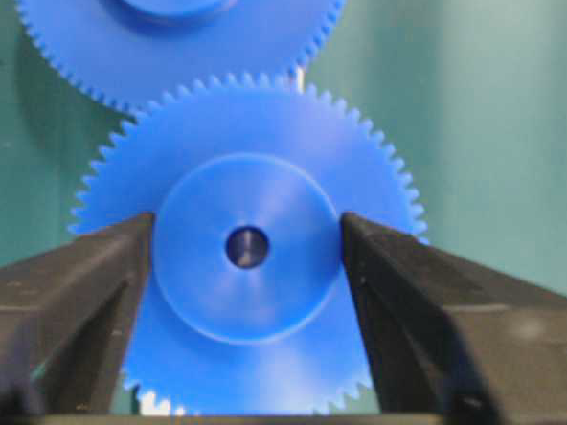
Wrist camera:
The small gear at pixel [247, 297] to the surface at [367, 179], how far? (Unit: cm)
4.5 cm
Find the depth of the surface at [367, 179]. (Unit: cm)
16.7 cm
How far from the camera would you say the small gear at pixel [247, 297] is? (Unit: cm)
16.0 cm
How far back from the lens is the surface at [238, 424]? (Unit: cm)
7.4 cm
Along the viewing direction, how far away is the surface at [369, 80]? (Unit: cm)
23.4 cm
how much further back is the surface at [15, 87] compared to the surface at [237, 205]
(Unit: cm)
8.2 cm
Say the depth of the surface at [484, 364]. (Unit: cm)
7.6 cm
